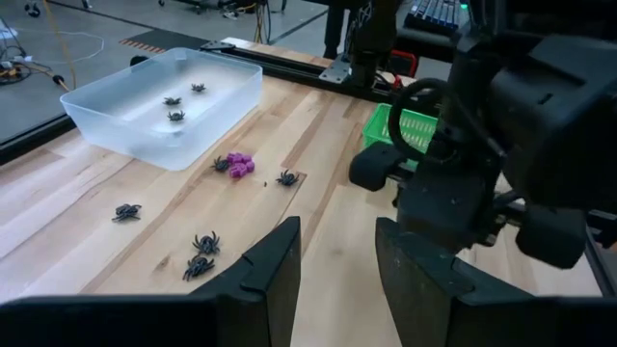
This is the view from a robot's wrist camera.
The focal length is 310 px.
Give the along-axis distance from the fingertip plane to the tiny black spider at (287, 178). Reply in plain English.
The forward offset of the tiny black spider at (287, 178) from the gripper's fingertips along the tool axis is 11.9 inches.
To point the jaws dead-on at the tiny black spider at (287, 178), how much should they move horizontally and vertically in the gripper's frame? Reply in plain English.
Aligning the claw with the tiny black spider at (287, 178) in the tool frame takes 1.7 inches left and 3.7 inches down.
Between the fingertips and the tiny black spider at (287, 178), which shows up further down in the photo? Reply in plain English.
The fingertips are further down in the photo.
